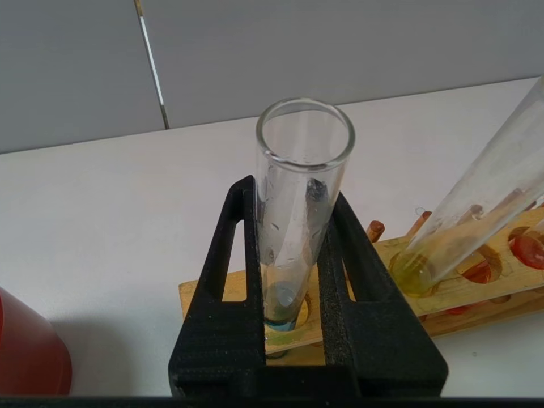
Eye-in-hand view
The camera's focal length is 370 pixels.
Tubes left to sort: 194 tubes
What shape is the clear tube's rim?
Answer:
The rim is round.
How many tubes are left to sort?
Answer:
There are 194 tubes left to sort.
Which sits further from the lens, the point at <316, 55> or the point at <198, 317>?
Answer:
The point at <316, 55>.
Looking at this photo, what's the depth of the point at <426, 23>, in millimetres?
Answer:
307 millimeters.
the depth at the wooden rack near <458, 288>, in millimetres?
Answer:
162 millimeters.
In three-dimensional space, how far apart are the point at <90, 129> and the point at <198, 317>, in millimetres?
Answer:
283 millimeters.
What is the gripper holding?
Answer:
A clear test tube.
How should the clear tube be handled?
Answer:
Grip it gently and keep it upright so it doesn't crack or spill.
